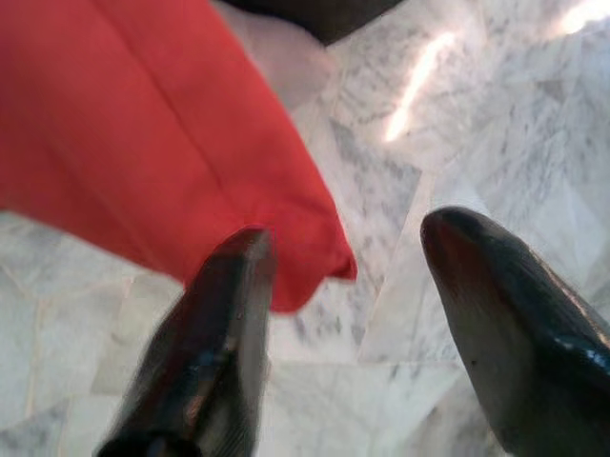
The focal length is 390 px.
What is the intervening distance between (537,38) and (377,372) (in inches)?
38.48

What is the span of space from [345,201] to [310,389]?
43.3 cm

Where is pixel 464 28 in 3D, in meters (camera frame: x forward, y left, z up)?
(0.923, -0.392, 0.482)

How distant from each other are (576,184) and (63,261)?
1.329 m

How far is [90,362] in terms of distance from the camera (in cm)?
68.0

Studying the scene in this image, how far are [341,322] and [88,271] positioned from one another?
0.528 m

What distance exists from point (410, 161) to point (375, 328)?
0.408 meters

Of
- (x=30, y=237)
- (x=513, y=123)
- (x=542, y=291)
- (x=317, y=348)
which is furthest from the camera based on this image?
(x=513, y=123)

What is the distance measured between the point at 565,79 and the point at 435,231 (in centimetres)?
127.3

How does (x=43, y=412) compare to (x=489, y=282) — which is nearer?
(x=489, y=282)

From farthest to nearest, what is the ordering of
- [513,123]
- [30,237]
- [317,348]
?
[513,123] > [317,348] > [30,237]

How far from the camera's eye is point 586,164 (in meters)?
1.131

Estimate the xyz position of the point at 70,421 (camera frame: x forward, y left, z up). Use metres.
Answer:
(0.678, 0.425, -0.357)

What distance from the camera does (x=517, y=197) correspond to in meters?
1.033

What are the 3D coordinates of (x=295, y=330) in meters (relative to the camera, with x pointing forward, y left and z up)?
(0.825, 0.021, -0.234)

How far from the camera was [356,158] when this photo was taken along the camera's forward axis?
2.762ft

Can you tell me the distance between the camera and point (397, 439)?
954 millimetres

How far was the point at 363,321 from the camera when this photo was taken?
0.885 meters

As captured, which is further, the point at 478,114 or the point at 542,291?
the point at 478,114

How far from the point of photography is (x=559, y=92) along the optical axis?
106.1cm

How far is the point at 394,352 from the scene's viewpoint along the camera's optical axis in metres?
0.927

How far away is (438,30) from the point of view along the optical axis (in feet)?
2.943

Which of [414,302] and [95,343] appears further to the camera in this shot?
[414,302]
